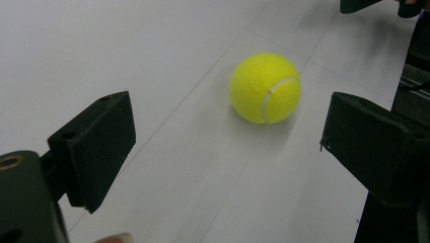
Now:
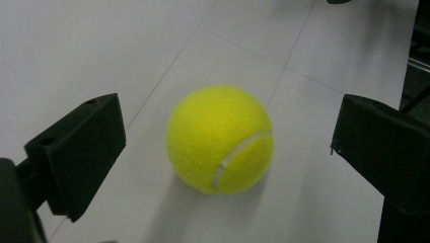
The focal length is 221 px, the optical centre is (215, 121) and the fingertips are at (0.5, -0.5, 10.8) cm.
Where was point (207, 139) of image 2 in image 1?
[262, 74]
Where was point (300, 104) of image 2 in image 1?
[319, 85]
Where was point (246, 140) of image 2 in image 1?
[286, 79]
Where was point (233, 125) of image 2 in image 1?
[278, 68]
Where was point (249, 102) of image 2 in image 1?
[287, 60]
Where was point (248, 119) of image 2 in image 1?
[287, 68]
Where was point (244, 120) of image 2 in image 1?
[285, 68]
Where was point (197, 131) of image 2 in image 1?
[256, 70]
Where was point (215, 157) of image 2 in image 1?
[266, 86]
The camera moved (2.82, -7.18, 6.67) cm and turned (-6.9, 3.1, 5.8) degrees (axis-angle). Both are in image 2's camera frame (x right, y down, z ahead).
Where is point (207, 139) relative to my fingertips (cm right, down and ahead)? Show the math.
Match in image 1: (262, 74)
Lens distortion: small
With the camera's turn undone = (262, 74) rotated by (6.9, -3.1, -5.8) degrees = (245, 42)
Shift in y = 42 - 139 = -97 px
Pixels from centre = 42 - 121 = -79 px
Depth = (focal length * move down - pixels from centre * move ahead) / shift = (221 * (-7.18) - (-79) * 6.67) / (-97) = (-1586.78 - (-526.93)) / (-97) = -1059.85 / (-97) = 10.9 cm
Right of the camera = (x - centre x) * depth / focal length = (207 - 215) * 10.9 / 221 = -0.4 cm
Down from the camera = (y - centre y) * depth / focal length = (139 - 121) * 10.9 / 221 = 0.9 cm
Offset = (right, down, depth) - fingertips = (-0.4, 0.9, 10.9) - (0.5, -0.5, 10.8) = (-0.9, 1.4, 0.1) cm
If I closed now, would that point be between the fingertips? maybe
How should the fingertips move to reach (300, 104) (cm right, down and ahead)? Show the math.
Match in image 1: (319, 85)
Lens distortion: small
With the camera's turn undone = (319, 85) rotated by (6.9, -3.1, -5.8) degrees = (302, 48)
Shift in y = 48 - 104 = -56 px
Pixels from centre = 48 - 121 = -73 px
Depth = (focal length * move down - pixels from centre * move ahead) / shift = (221 * (-7.18) - (-73) * 6.67) / (-56) = (-1586.78 - (-486.91)) / (-56) = -1099.87 / (-56) = 19.6 cm
Right of the camera = (x - centre x) * depth / focal length = (300 - 215) * 19.6 / 221 = 7.5 cm
Down from the camera = (y - centre y) * depth / focal length = (104 - 121) * 19.6 / 221 = -1.5 cm
Offset = (right, down, depth) - fingertips = (7.5, -1.5, 19.6) - (0.5, -0.5, 10.8) = (7.0, -1.0, 8.8) cm
If I closed now, would that point be between the fingertips? no
